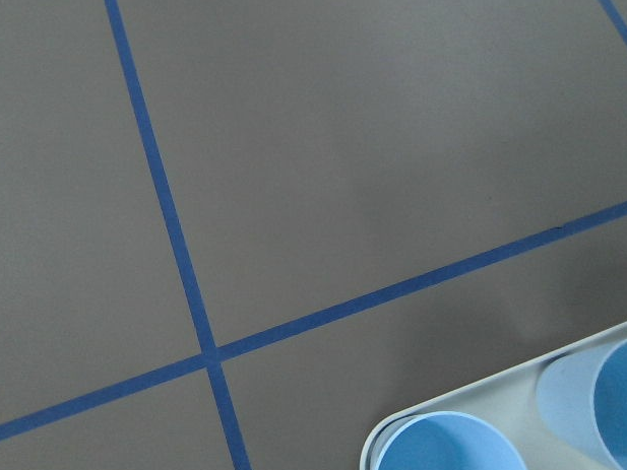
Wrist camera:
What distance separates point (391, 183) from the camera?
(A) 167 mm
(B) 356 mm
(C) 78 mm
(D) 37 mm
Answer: B
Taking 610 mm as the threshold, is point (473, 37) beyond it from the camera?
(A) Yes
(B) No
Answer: B
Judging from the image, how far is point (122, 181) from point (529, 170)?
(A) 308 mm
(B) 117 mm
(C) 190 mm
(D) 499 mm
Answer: A
